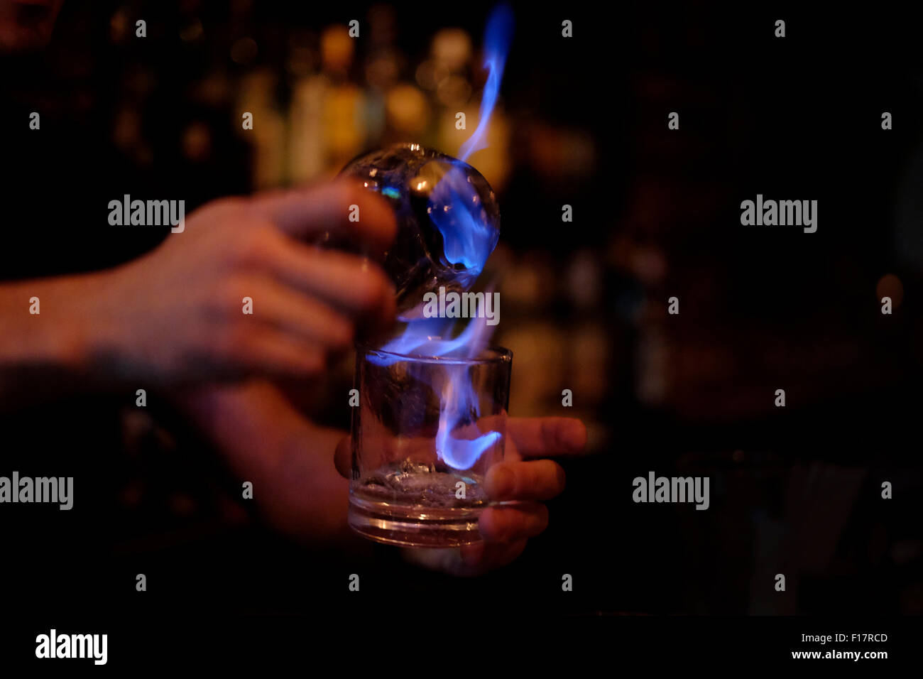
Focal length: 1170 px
Looking at the picture, what's the actual width of the glass tumbler, in cm? Number only.
=> 7.7
What would the glass rim measure tip to tip, in cm? Number only.
=> 8.1
What depth would a depth sensor at the camera report for the glass tumbler, in cm? Number only.
=> 59.6
Distance of the glass base from the lens, in cm? Number only.
=> 58.8
